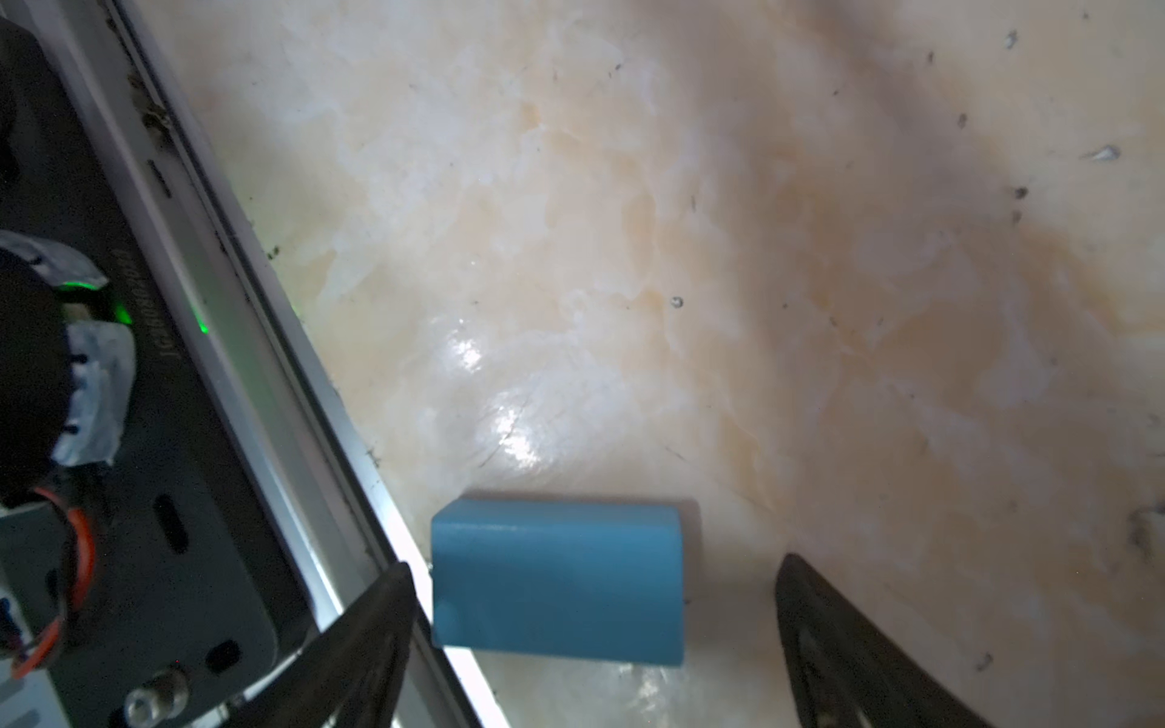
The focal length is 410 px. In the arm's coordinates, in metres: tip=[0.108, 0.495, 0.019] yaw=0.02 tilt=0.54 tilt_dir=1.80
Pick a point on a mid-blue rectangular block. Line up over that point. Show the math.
Mid-blue rectangular block: at (557, 579)
Going straight down, the gripper lands at: (588, 590)
Error right in the image ≈ -0.006 m
Error up in the image ≈ 0.004 m
Image right, in the arm's axes = (cos(yaw), sin(yaw)) = (cos(0.02), sin(0.02)) = (1.000, 0.020)
Image up, in the arm's axes = (-sin(yaw), cos(yaw)) = (-0.020, 1.000)
Move = error right · image right + error up · image up = -0.006 · (1.000, 0.020) + 0.004 · (-0.020, 1.000) = (-0.006, 0.004) m
Target = tip + move = (0.108, 0.495) + (-0.006, 0.004) = (0.102, 0.499) m
Length of the move = √((-0.006)² + 0.004²) = 0.007 m
Lined up before the move (within 0.02 m)? 0.007 < 0.02, so yes
